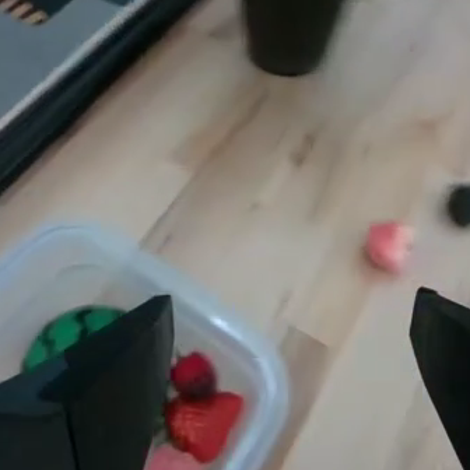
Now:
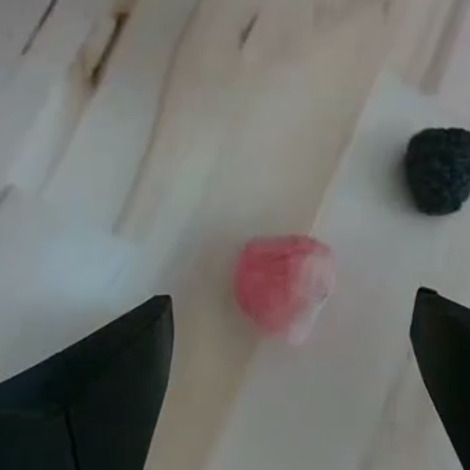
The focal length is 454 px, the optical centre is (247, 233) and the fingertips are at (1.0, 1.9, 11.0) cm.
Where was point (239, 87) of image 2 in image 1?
[364, 171]
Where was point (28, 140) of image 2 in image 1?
[268, 184]
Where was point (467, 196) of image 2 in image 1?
out of view
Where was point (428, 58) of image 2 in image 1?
[459, 160]
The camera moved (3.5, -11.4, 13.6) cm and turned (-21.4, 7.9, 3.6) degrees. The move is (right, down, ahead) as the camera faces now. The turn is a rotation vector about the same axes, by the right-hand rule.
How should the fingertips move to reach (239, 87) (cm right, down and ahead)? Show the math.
In image 1: (364, 171)
Lens distortion: small
With the camera's turn undone = (364, 171) rotated by (21.4, -7.9, -3.6) degrees = (299, -23)
Parallax in y = -23 - 87 = -110 px
Pixels from centre = -23 - 233 = -256 px
Depth = (focal length * move down - pixels from centre * move ahead) / parallax = (454 * (-11.4) - (-256) * 13.6) / (-110) = (-5175.6 - (-3481.6)) / (-110) = -1694 / (-110) = 15.4 cm
Right of the camera = (x - centre x) * depth / focal length = (239 - 247) * 15.4 / 454 = -0.3 cm
Down from the camera = (y - centre y) * depth / focal length = (87 - 233) * 15.4 / 454 = -5.0 cm
From the fingertips = (right, down, depth) - fingertips = (-0.3, -5.0, 15.4) - (1.0, 1.9, 11.0) = (-1.3, -6.9, 4.4) cm
Is that point where the fingertips would close? no
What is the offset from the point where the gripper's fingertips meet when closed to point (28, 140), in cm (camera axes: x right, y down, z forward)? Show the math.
In image 1: (268, 184)
Lens distortion: small
With the camera's turn undone = (268, 184) rotated by (21.4, -7.9, -3.6) degrees = (194, -4)
Parallax in x = 194 - 28 = 166 px
Pixels from centre = 194 - 247 = -53 px
Depth = (focal length * move right - pixels from centre * move ahead) / parallax = (454 * 3.5 - (-53) * 13.6) / 166 = (1589 - (-720.8)) / 166 = 2309.8 / 166 = 13.9 cm
Right of the camera = (x - centre x) * depth / focal length = (28 - 247) * 13.9 / 454 = -6.7 cm
Down from the camera = (y - centre y) * depth / focal length = (140 - 233) * 13.9 / 454 = -2.8 cm
From the fingertips = (right, down, depth) - fingertips = (-6.7, -2.8, 13.9) - (1.0, 1.9, 11.0) = (-7.7, -4.7, 2.9) cm
Is that point where the fingertips would close? no
